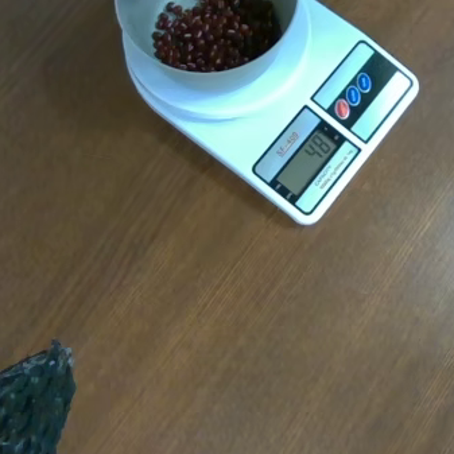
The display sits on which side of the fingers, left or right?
Right
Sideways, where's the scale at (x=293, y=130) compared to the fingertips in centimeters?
0.7cm to the right
